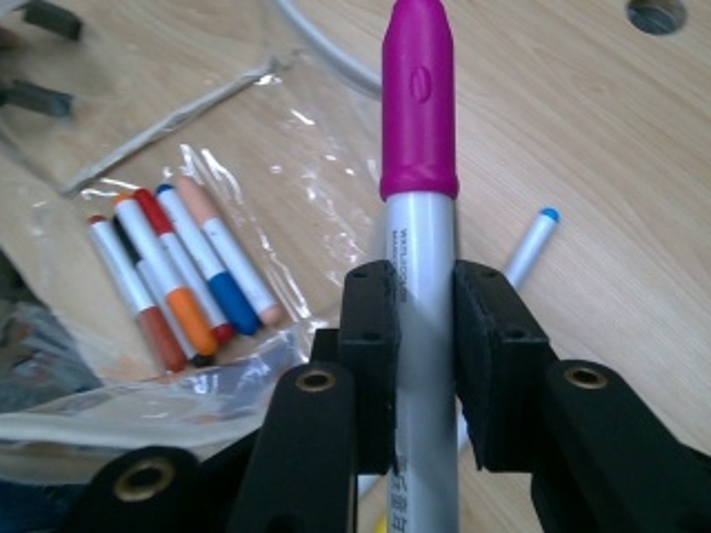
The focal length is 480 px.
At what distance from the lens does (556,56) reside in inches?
15.20

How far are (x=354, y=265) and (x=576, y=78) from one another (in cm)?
23.6

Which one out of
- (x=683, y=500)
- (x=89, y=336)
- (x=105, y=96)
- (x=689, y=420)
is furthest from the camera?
(x=105, y=96)

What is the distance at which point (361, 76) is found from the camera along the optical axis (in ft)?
1.293

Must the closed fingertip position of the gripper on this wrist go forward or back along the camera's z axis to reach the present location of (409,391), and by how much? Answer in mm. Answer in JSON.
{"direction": "back", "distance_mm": 17}

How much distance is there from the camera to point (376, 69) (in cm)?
39.6

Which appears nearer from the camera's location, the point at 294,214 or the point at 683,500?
the point at 683,500

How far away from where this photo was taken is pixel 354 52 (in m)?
0.405

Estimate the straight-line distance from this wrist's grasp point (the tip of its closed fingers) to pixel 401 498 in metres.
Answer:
0.043

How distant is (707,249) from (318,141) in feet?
0.959

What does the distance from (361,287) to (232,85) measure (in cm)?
35.3

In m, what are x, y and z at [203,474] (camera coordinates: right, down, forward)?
(-0.019, 0.026, 0.061)

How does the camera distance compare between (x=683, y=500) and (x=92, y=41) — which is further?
(x=92, y=41)

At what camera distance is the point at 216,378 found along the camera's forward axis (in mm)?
322

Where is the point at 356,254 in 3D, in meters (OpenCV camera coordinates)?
(0.001, -0.009, 0.345)

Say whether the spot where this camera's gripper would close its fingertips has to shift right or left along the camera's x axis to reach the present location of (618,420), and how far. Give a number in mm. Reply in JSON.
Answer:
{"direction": "right", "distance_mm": 19}

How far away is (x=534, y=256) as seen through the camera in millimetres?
322

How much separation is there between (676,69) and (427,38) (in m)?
0.369

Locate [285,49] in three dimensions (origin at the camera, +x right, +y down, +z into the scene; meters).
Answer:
(-0.059, -0.183, 0.411)

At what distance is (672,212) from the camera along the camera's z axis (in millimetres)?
334

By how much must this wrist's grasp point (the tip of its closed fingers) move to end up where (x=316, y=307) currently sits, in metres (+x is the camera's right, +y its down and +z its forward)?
(-0.041, 0.022, 0.222)

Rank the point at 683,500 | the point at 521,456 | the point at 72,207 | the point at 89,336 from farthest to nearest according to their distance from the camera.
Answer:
the point at 72,207 > the point at 89,336 > the point at 521,456 > the point at 683,500

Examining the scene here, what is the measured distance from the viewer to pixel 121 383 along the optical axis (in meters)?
0.328

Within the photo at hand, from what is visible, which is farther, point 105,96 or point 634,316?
point 105,96

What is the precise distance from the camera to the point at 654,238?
0.329 metres

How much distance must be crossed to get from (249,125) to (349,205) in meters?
0.109

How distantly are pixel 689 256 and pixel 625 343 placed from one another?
3.18 inches
